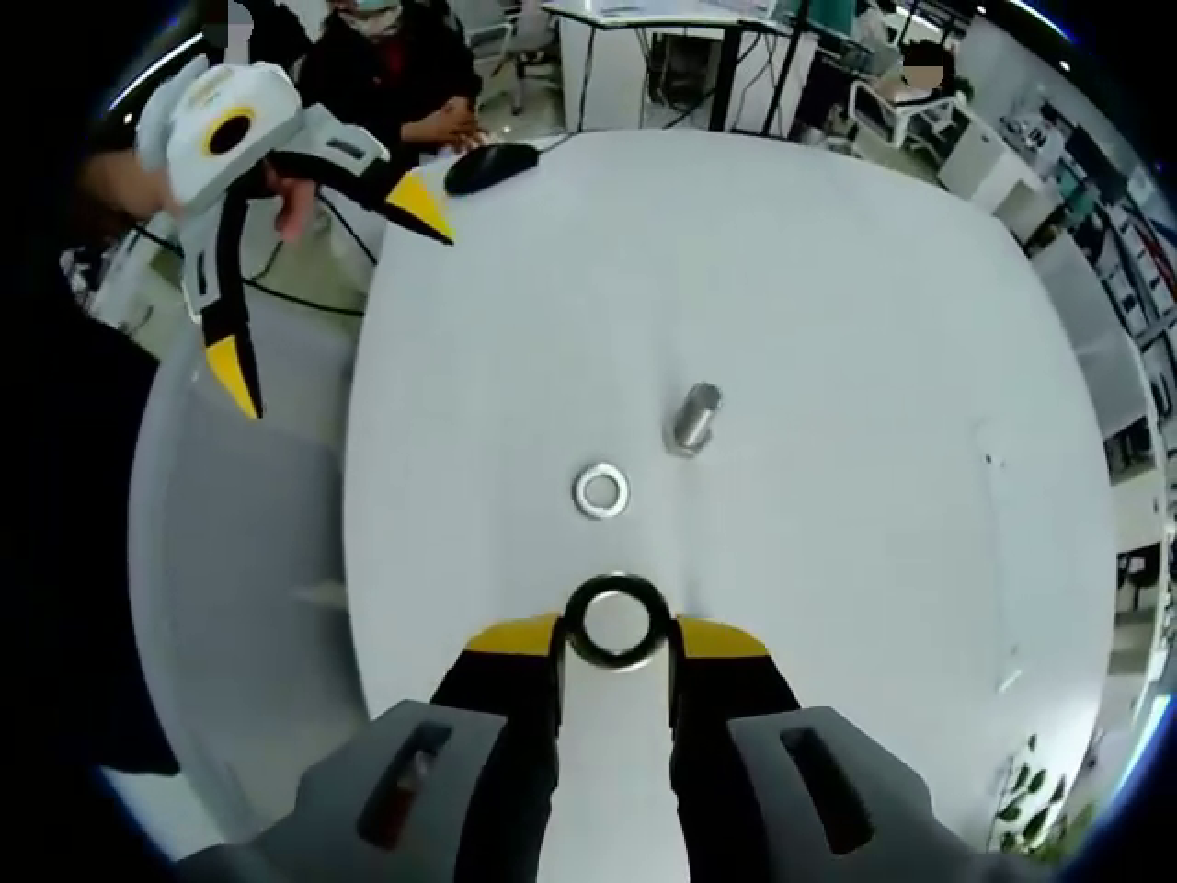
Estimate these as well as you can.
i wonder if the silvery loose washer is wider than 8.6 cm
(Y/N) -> N
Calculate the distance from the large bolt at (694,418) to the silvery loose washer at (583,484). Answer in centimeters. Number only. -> 8.4
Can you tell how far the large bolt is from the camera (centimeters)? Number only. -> 21.2
